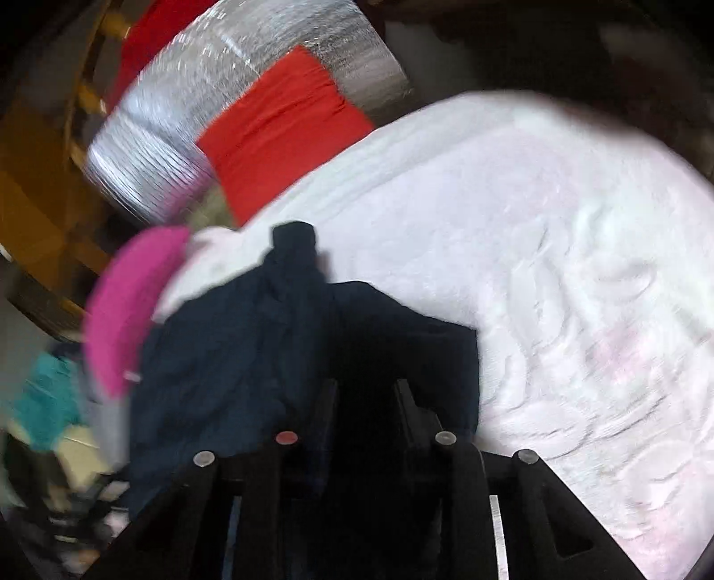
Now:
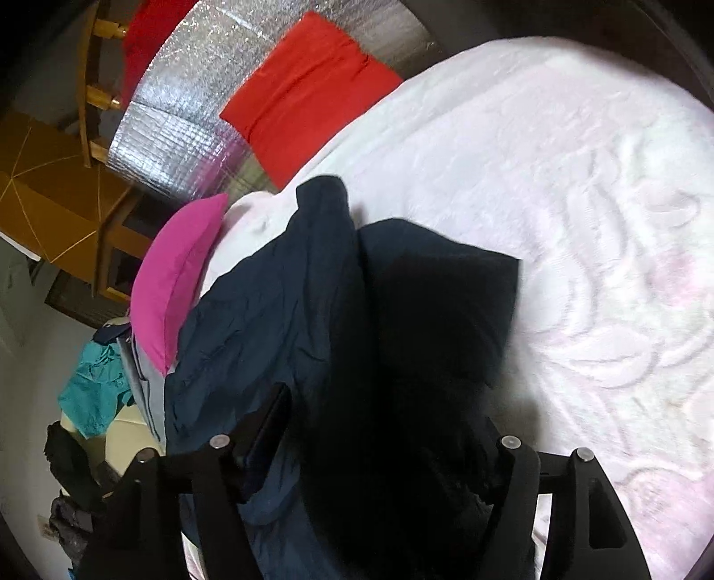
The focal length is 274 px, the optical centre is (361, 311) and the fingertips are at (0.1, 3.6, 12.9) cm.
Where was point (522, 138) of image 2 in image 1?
[476, 206]
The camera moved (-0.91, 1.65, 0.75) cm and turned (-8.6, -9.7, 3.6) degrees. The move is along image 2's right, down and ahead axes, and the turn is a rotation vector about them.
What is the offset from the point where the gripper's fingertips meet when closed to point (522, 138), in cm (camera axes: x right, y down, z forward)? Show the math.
Same point in image 1: (476, 206)
Lens distortion: too large to triangulate
Depth by eye ≈ 14.8 cm
Right of the camera ≈ 12.1 cm
Down from the camera ≈ -13.0 cm
From the fingertips = (right, down, depth) - fingertips = (12.1, -13.0, 14.8) - (0.1, 3.6, 12.9) = (12.0, -16.6, 1.9) cm
If I closed now, would that point be between the fingertips? no
